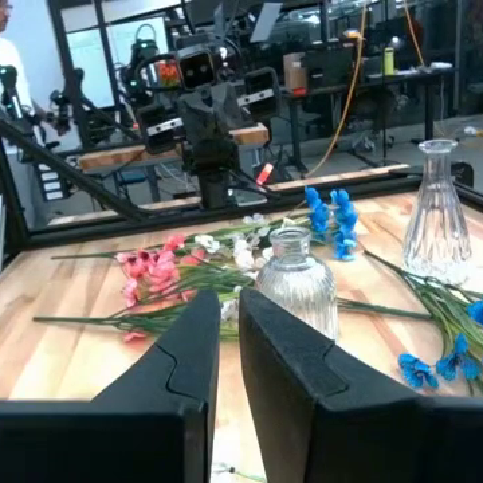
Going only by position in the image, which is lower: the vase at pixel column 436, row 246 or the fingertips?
The fingertips are lower in the image.
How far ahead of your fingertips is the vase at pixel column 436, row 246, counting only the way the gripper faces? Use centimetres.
27 centimetres in the pointing direction.
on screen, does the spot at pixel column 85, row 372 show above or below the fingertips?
In the picture, the spot at pixel column 85, row 372 is below the fingertips.
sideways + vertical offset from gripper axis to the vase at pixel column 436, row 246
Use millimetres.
Move the gripper 212 millimetres to the right and 90 millimetres down.
